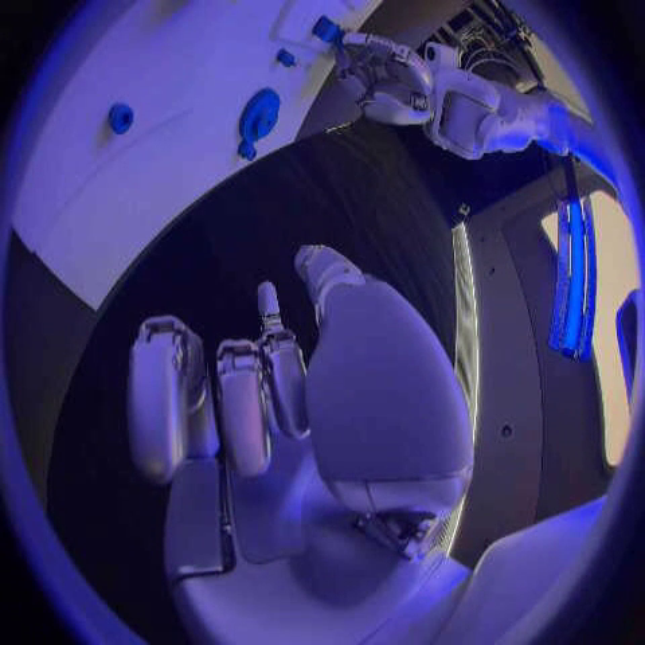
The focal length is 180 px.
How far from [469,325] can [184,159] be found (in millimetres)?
2035

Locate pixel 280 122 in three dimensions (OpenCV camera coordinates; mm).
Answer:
(-59, -253, 219)

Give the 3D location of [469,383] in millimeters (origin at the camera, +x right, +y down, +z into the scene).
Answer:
(1260, 407, 1169)

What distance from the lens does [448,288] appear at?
1.574 metres

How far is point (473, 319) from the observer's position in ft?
4.545

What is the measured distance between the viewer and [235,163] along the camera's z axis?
210 mm

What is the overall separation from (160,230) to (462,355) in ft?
6.292

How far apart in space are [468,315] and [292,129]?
1959 mm

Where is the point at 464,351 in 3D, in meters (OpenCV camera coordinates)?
(1.324, 0.210, 1.326)

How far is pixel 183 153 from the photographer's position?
0.118 m

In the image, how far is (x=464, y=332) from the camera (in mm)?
1402

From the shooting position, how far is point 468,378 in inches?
47.07

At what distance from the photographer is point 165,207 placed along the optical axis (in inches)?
5.74

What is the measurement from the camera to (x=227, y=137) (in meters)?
0.156

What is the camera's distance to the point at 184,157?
12.3 centimetres
